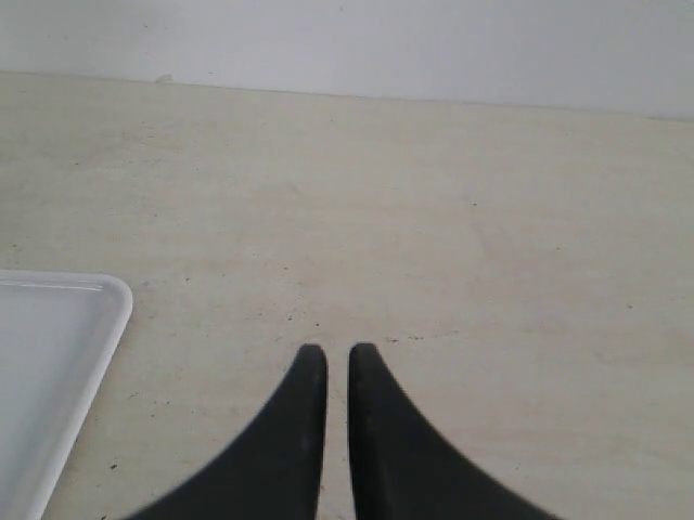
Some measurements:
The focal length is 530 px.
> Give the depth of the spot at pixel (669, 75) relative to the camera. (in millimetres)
648 millimetres
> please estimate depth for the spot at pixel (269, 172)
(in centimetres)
51.8 centimetres
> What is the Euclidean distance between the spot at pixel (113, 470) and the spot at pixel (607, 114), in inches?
26.4 inches
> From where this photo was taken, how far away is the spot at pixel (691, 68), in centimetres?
64.1 centimetres
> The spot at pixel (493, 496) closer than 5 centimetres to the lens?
no
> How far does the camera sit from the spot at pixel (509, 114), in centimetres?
66.6 centimetres
